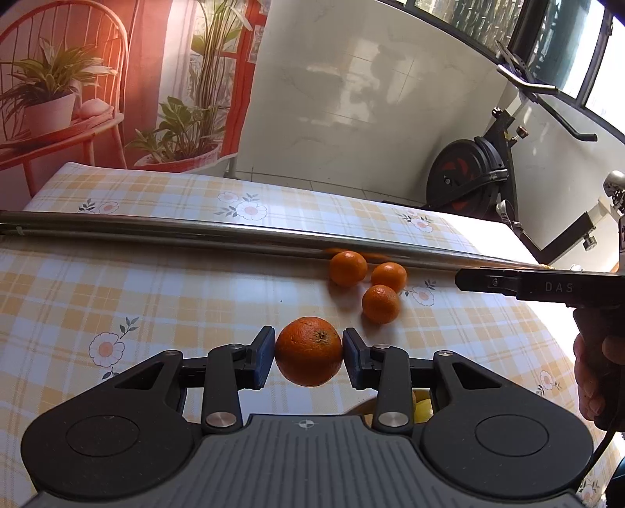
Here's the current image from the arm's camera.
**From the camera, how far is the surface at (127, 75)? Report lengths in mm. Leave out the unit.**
532

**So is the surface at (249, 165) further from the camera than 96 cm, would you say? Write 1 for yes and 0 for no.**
1

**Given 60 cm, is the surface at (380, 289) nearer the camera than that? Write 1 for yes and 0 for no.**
1

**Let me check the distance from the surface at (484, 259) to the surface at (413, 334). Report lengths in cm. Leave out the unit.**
19.4

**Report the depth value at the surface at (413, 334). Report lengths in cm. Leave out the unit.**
27.6

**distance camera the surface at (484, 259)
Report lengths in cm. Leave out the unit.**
37.1

